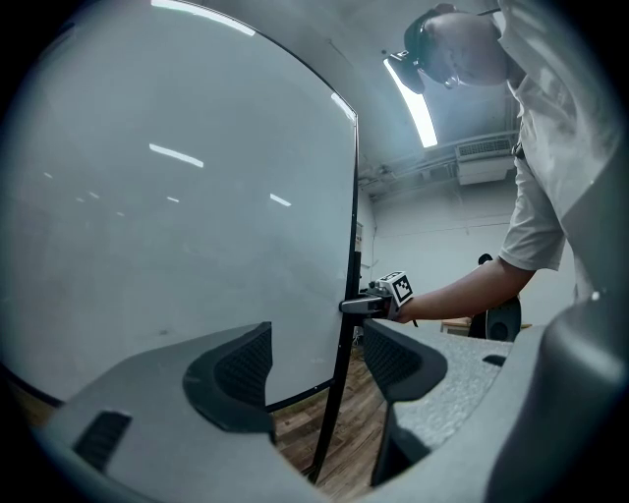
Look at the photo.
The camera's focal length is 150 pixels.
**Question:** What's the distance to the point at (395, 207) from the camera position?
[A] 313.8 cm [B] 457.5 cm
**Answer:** A

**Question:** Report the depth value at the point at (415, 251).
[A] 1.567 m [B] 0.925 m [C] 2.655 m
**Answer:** C

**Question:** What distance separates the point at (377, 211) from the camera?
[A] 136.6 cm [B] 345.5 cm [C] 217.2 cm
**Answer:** B

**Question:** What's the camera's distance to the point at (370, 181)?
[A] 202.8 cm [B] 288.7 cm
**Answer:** B

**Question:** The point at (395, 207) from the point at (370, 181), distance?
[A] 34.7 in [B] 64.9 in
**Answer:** A

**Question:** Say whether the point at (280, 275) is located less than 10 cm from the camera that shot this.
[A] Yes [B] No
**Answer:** B

